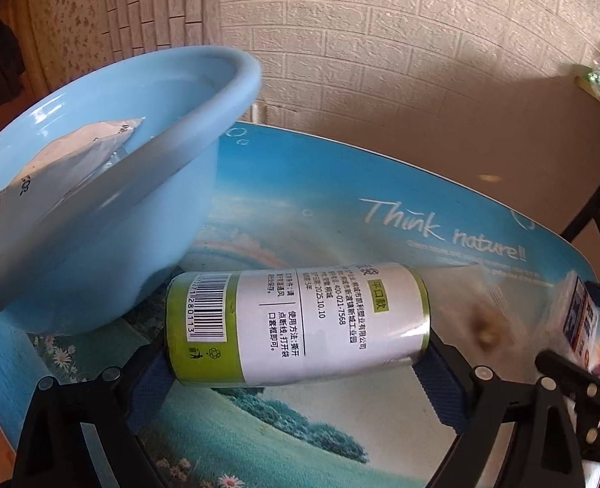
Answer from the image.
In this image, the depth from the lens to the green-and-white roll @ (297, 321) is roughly 0.082 m.
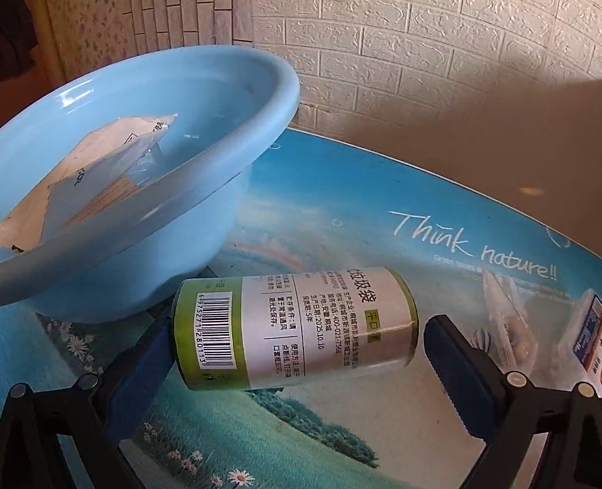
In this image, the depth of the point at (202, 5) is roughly 0.594 m.
